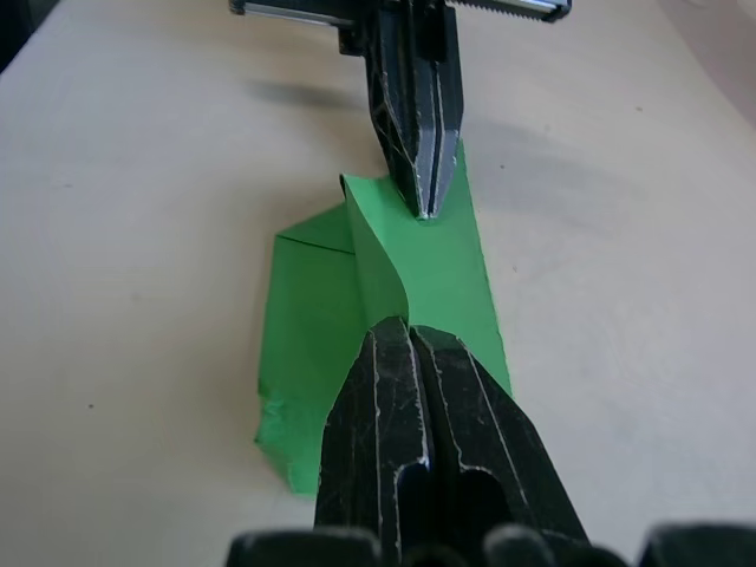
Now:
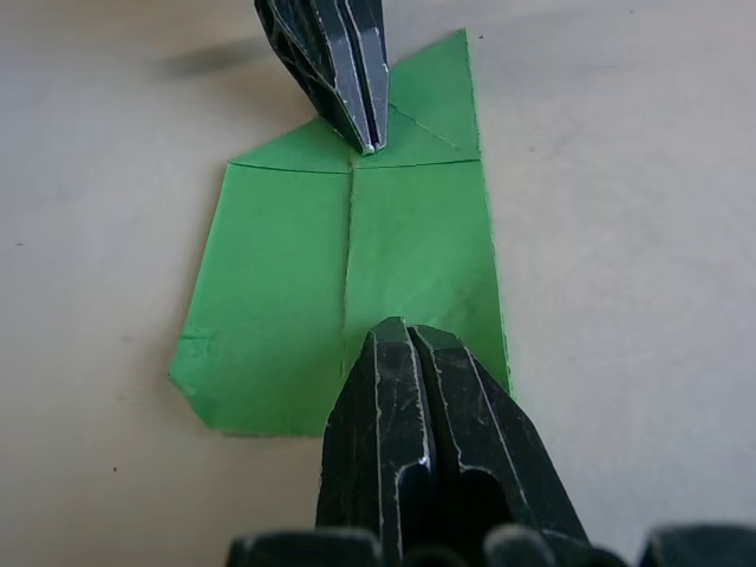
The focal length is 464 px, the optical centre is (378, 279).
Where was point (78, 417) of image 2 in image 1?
[117, 340]
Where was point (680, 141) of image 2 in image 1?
[640, 296]
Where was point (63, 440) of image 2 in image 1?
[99, 354]
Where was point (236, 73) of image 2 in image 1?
[320, 120]
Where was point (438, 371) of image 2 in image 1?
on the gripper
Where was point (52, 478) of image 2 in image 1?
[81, 382]
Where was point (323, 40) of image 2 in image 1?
[416, 127]
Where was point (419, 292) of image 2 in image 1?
hidden
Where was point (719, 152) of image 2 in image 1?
[665, 314]
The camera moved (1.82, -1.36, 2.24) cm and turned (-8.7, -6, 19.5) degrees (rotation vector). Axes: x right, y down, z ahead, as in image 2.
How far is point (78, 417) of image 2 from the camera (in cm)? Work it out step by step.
In image 1: (117, 340)
Lens distortion: small
Corrected for the turn = (117, 340) rotated by (8.7, 6, -19.5) degrees = (202, 339)
Shift in x = 202 - 78 = 124 px
Pixels from centre = 202 - 378 = -176 px
Depth = (focal length × move right - pixels from centre × move ahead) / shift = (464 × 1.82 - (-176) × 2.24) / 124 = (844.48 - (-394.24)) / 124 = 1238.72 / 124 = 10.0 cm
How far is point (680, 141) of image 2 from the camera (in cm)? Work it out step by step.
In image 1: (640, 296)
Lens distortion: small
Corrected for the turn = (640, 296) rotated by (8.7, 6, -19.5) degrees = (691, 120)
Shift in y = 120 - 141 = -21 px
Pixels from centre = 120 - 279 = -159 px
Depth = (focal length × move down - pixels from centre × move ahead) / shift = (464 × (-1.36) - (-159) × 2.24) / (-21) = (-631.04 - (-356.16)) / (-21) = -274.88 / (-21) = 13.1 cm
